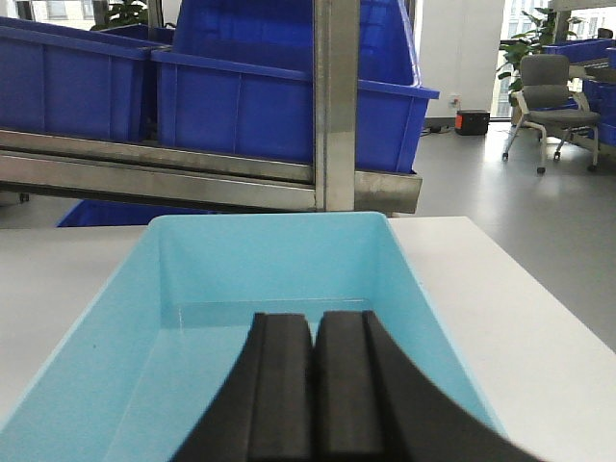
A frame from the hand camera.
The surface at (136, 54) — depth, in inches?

It's roughly 28.3 in from the lens.

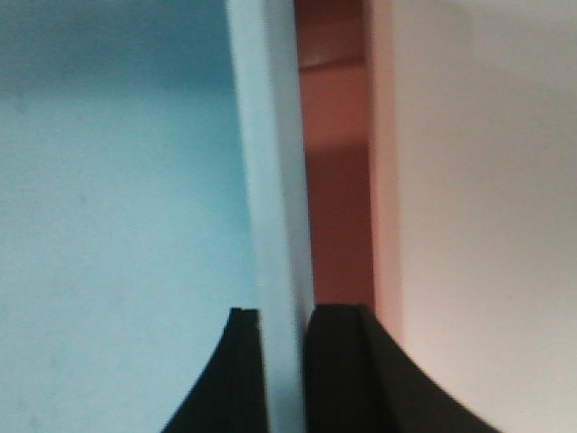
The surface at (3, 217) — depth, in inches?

It's roughly 7.7 in from the lens.

